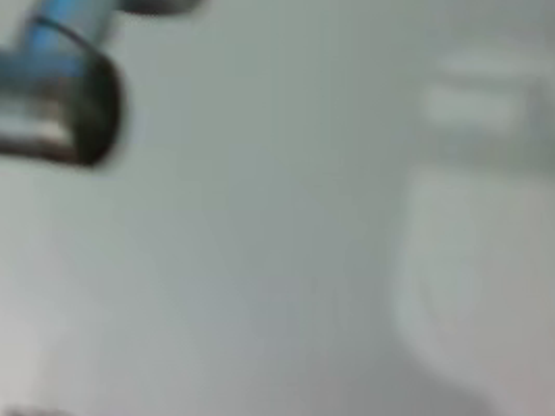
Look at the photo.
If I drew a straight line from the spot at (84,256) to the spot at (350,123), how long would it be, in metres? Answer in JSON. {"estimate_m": 0.064}
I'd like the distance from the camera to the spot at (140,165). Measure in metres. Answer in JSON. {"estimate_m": 0.276}
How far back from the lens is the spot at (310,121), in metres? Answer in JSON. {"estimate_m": 0.272}
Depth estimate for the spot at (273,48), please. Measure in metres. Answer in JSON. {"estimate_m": 0.276}
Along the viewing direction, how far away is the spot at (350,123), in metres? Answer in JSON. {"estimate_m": 0.271}
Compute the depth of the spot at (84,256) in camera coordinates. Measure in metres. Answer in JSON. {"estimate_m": 0.274}
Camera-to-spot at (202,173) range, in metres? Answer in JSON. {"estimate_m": 0.273}
